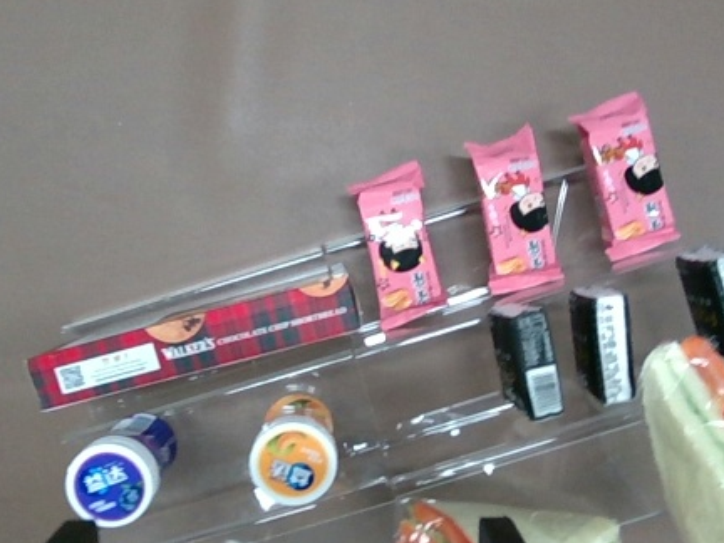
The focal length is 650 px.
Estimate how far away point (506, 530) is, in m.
0.13
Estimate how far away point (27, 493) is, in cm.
57.6
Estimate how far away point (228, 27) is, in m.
0.55
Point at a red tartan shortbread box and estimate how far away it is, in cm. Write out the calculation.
Pixel: (282, 319)
Edges: (35, 387), (353, 299)
Size in the image = √((353 - 35)² + (387 - 299)²) = 330 px
Actual size ≈ 23.4 cm
Distance = focal length × actual size / size in the image = 650 × 23.4 / 330 = 46.1 cm
